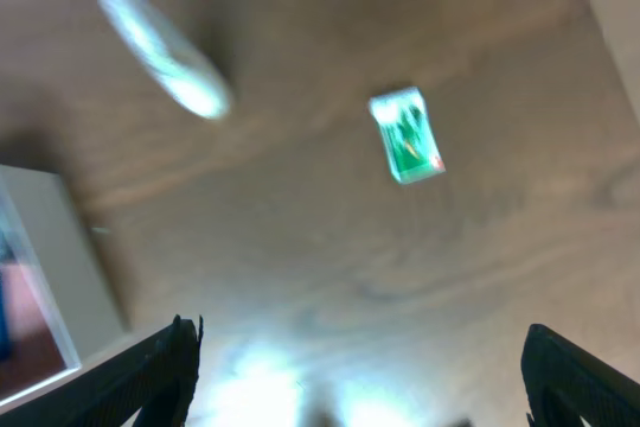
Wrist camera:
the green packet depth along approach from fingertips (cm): 35
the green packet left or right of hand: right
